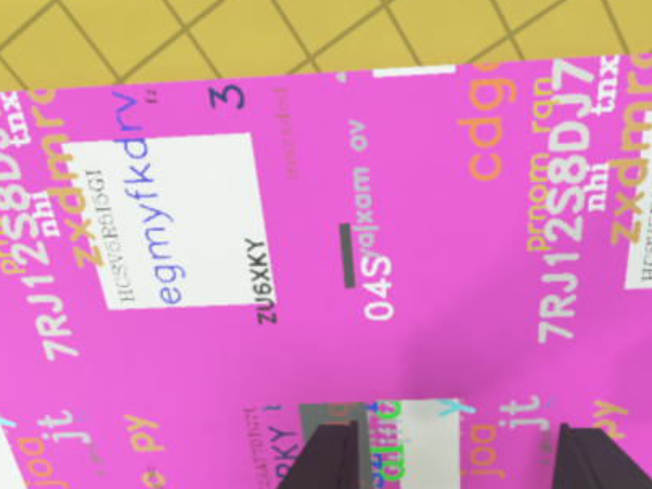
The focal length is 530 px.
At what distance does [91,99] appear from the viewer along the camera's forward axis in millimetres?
90

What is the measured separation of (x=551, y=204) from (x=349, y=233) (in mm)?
34

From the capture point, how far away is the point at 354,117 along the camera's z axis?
8.4cm

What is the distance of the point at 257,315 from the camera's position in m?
0.10

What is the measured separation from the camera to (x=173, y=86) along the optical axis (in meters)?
0.09

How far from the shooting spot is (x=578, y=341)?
0.294ft

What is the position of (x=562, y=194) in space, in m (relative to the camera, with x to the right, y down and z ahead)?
(0.039, -0.008, 0.083)

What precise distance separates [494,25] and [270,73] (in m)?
0.04

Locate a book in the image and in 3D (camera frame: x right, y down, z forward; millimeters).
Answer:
(428, 309), at (18, 12, 92)

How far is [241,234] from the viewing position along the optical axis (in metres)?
0.09

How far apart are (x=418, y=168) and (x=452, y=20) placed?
33mm

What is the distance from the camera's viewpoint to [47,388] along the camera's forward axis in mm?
109

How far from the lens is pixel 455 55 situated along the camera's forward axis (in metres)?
0.10

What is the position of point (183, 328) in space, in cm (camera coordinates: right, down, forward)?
(-2.6, 1.6, 10.1)
